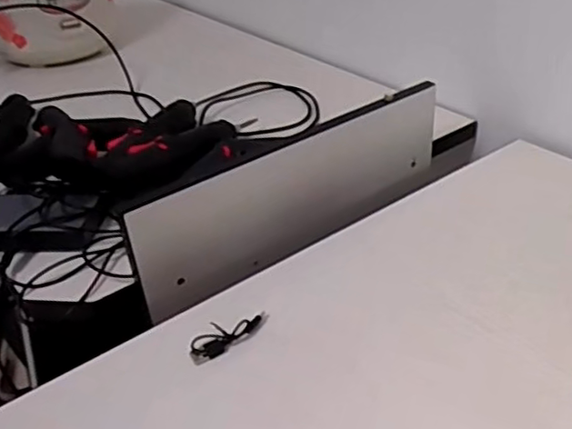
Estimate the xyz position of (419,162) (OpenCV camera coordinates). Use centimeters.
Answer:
(16.7, -6.5, 78.9)

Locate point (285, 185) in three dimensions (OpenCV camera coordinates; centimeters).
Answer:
(-0.1, -2.9, 65.2)

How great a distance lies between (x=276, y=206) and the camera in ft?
2.162

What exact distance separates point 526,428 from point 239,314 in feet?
0.818

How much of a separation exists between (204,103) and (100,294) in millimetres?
378

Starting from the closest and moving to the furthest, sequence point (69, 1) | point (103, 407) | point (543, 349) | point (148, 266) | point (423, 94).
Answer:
point (543, 349) → point (103, 407) → point (148, 266) → point (423, 94) → point (69, 1)

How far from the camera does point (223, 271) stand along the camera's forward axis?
26.00 inches

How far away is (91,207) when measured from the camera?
2.233ft

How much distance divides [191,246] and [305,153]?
0.489 feet

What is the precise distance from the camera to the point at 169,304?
2.087 ft

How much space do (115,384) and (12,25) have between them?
0.788m

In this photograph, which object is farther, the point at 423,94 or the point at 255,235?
the point at 423,94

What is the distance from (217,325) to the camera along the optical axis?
54.5cm

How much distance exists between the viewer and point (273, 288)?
23.35 inches

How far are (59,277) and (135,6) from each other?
753 mm

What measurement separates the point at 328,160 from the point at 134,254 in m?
0.226

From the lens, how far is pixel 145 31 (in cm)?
125.8

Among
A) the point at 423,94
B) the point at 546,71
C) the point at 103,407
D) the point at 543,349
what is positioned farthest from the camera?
the point at 546,71

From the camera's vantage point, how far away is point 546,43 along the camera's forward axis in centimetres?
81.7

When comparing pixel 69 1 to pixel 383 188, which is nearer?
pixel 383 188

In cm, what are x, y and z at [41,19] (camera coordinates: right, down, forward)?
(-41.9, -33.5, 112.1)

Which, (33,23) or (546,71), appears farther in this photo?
(33,23)

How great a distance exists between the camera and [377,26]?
3.857 feet
